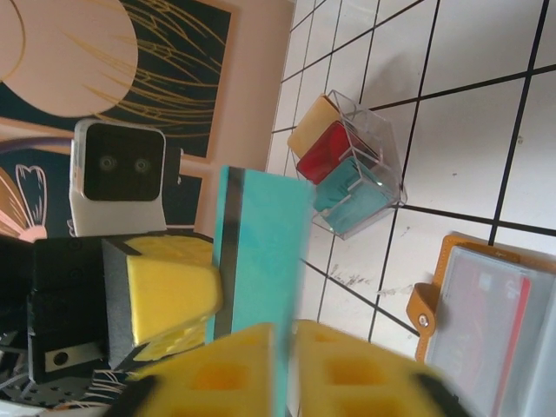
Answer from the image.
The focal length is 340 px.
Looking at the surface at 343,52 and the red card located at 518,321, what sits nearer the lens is the red card located at 518,321.
